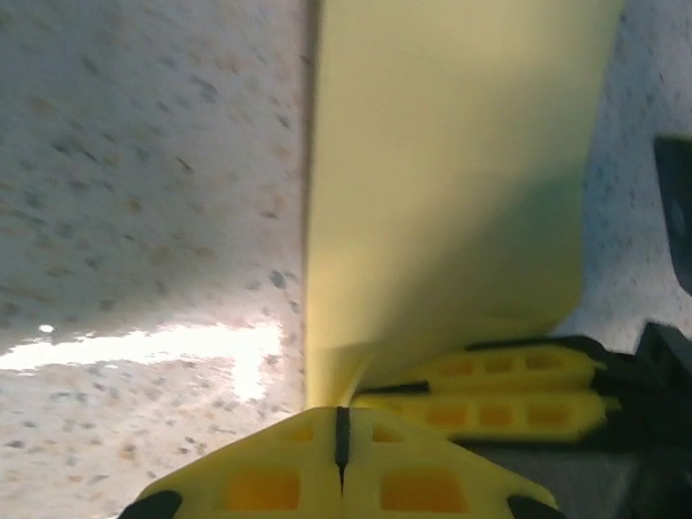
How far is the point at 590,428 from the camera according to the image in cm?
11.1

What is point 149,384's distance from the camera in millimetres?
115

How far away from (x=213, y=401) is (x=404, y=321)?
0.055 m

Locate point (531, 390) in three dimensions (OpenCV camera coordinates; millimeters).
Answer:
(48, 34, 134)

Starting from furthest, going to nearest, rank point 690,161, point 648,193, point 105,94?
1. point 648,193
2. point 690,161
3. point 105,94

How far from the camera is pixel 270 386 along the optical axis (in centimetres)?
13.2

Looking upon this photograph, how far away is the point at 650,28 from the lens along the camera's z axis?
0.157m

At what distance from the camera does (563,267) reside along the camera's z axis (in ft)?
0.561

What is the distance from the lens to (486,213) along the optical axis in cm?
14.7

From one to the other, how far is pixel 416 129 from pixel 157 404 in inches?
3.50

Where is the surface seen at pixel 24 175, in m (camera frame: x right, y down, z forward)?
(-0.056, -0.015, 0.089)

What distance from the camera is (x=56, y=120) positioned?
8.8cm

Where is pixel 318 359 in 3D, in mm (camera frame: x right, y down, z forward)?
(-7, 26, 136)

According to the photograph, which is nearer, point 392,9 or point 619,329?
point 392,9

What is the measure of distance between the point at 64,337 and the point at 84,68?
0.171 feet

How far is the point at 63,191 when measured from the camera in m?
0.092

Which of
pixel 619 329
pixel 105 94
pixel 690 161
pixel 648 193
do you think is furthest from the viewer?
pixel 619 329

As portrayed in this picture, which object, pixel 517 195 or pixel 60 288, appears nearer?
pixel 60 288

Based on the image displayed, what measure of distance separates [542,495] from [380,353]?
3.24 inches

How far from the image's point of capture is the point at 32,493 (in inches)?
4.32

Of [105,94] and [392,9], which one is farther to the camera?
[392,9]

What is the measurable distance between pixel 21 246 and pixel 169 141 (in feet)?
0.108
